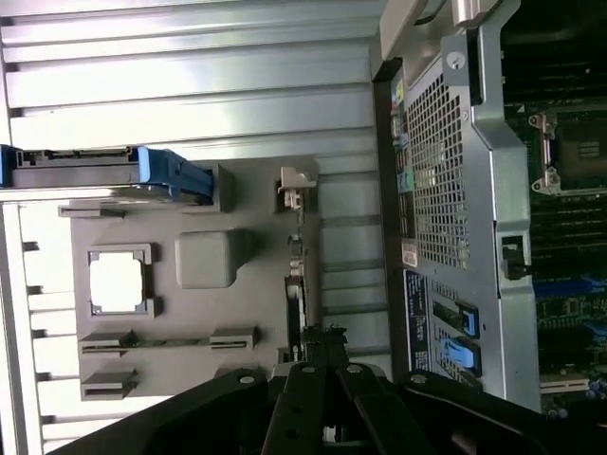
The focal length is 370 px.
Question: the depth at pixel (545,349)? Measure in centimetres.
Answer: About 32.0 centimetres.

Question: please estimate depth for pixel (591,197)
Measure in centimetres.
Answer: About 31.6 centimetres.

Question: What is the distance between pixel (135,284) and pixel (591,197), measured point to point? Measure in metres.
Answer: About 0.396 metres.

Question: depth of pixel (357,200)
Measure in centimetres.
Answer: About 33.4 centimetres.

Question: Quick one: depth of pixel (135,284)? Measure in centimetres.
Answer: About 31.4 centimetres.

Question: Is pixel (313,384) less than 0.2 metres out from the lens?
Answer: Yes.

